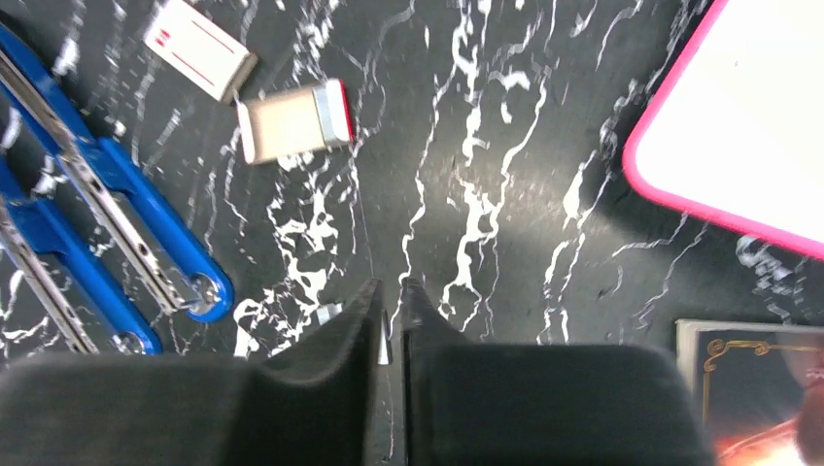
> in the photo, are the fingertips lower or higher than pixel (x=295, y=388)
In the photo, the fingertips appear higher than pixel (x=295, y=388).
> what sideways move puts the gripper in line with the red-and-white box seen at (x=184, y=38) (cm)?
It's 16.2 centimeters to the left.
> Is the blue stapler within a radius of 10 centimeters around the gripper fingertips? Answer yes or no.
No.
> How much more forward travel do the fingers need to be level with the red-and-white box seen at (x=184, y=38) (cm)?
23.8 centimeters forward.
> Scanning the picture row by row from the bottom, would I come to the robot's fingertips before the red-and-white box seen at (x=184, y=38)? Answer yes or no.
Yes.
